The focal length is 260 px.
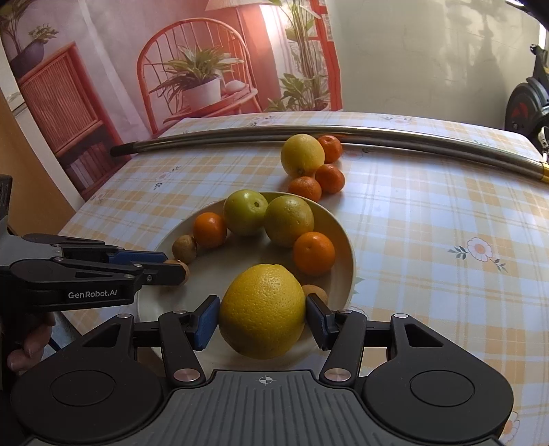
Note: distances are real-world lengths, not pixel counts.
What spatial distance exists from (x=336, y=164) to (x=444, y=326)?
24.7 centimetres

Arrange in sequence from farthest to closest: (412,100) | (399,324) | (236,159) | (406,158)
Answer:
(412,100), (236,159), (406,158), (399,324)

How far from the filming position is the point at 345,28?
0.914 m

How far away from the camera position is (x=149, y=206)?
14.70 inches

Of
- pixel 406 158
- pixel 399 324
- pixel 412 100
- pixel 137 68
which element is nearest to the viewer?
pixel 399 324

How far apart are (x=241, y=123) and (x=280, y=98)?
55.4cm

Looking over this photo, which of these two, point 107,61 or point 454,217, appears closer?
point 454,217

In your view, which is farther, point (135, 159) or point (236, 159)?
point (135, 159)

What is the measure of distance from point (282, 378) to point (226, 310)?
7.1 centimetres

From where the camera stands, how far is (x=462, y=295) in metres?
0.167

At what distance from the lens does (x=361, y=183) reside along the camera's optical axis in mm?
292

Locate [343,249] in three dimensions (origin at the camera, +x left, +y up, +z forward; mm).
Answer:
(-66, -7, 203)

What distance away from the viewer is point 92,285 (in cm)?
13.1

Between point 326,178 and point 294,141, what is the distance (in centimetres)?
6.2

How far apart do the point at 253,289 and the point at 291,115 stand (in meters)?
0.471

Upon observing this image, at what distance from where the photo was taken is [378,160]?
31.7 cm

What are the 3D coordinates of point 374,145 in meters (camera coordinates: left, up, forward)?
(-0.164, 0.140, 0.335)

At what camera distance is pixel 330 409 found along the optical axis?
4.6cm

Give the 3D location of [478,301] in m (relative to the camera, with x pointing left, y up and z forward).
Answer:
(-0.184, -0.052, 0.157)

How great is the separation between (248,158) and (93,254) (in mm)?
279

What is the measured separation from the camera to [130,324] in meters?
0.079

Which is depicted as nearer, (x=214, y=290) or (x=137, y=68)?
(x=214, y=290)

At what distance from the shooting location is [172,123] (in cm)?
75.6
